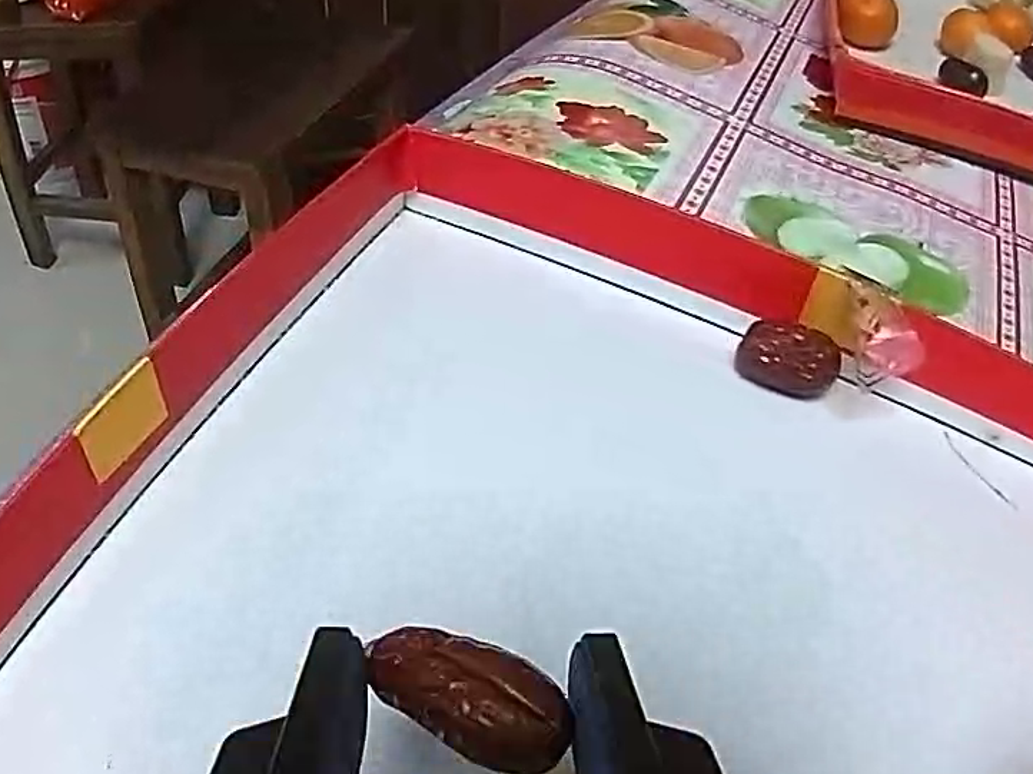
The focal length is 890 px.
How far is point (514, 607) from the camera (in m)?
0.180
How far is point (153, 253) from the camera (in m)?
1.095
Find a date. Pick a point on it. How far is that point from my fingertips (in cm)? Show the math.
Where the fingertips would meet: at (464, 658), depth ≈ 13.1 cm
Date: at (471, 720), depth ≈ 11.0 cm
Ahead = object depth − fingertip depth = 11.0 − 13.1 = -2.1 cm
Right of the fingertips ≈ 0.1 cm
Down from the fingertips ≈ 0.3 cm
Distance = √(ahead² + right² + down²) = √((-2.1)² + 0.1² + 0.3²) = 2.1 cm
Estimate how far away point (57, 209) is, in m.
1.411
